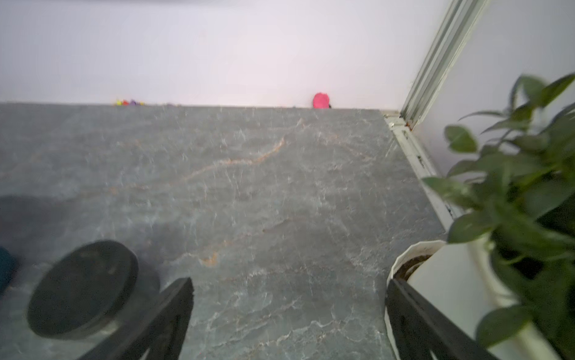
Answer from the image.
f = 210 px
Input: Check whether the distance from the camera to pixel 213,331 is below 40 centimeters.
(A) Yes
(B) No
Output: (A) Yes
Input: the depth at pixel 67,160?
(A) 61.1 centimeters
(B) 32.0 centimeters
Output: (B) 32.0 centimeters
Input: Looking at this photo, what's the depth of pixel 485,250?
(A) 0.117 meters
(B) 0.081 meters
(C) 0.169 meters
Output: (A) 0.117 meters
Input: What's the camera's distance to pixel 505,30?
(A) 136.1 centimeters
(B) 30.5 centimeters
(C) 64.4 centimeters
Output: (B) 30.5 centimeters
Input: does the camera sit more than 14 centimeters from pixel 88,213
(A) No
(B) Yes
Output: (B) Yes
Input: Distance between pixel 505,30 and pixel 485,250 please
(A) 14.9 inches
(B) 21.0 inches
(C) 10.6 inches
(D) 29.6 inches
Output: (A) 14.9 inches
